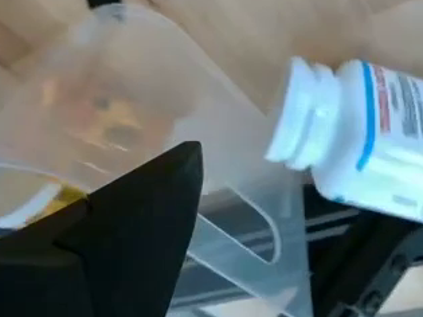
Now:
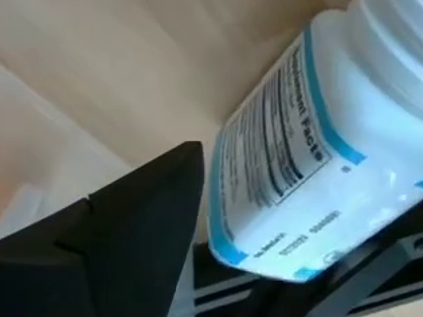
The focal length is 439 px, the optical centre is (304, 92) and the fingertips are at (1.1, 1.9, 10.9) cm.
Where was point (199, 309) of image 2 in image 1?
[310, 238]
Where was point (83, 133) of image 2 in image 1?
[227, 78]
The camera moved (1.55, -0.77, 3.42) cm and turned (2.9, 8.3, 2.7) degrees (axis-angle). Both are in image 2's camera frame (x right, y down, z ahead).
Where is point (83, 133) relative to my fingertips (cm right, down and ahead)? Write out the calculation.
Match in image 1: (227, 78)
Lens distortion: small
With the camera's turn undone = (227, 78) rotated by (-2.9, -8.3, -2.7) degrees = (159, 105)
Disparity in x = 159 - 83 = 76 px
Pixels from centre = 159 - 304 = -145 px
Depth = (focal length * move right - pixels from centre * move ahead) / disparity = (439 * 1.55 - (-145) * 3.42) / 76 = (680.45 - (-495.9)) / 76 = 1176.35 / 76 = 15.5 cm
Right of the camera = (x - centre x) * depth / focal length = (83 - 304) * 15.5 / 439 = -7.8 cm
Down from the camera = (y - centre y) * depth / focal length = (133 - 92) * 15.5 / 439 = 1.4 cm
Offset = (right, down, depth) - fingertips = (-7.8, 1.4, 15.5) - (1.1, 1.9, 10.9) = (-8.9, -0.5, 4.6) cm
Between the fingers? no
